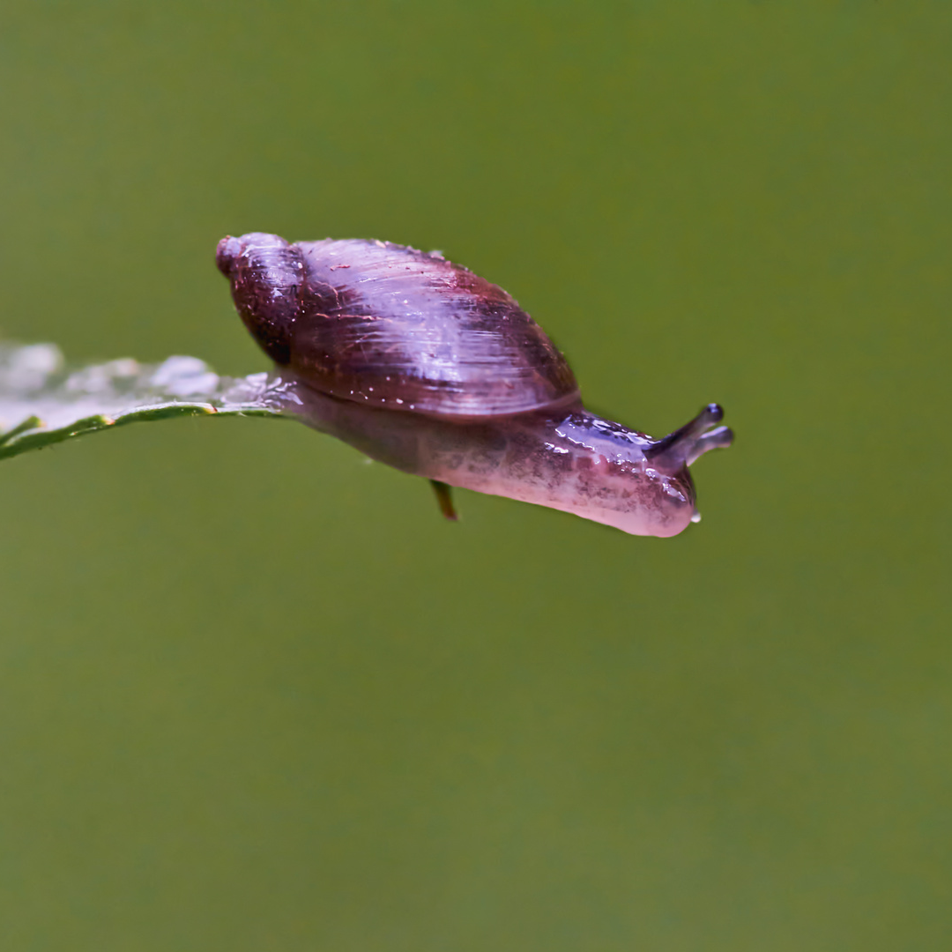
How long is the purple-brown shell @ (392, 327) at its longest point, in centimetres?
1.0 centimetres.
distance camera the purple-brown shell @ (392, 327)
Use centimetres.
3.8 centimetres.
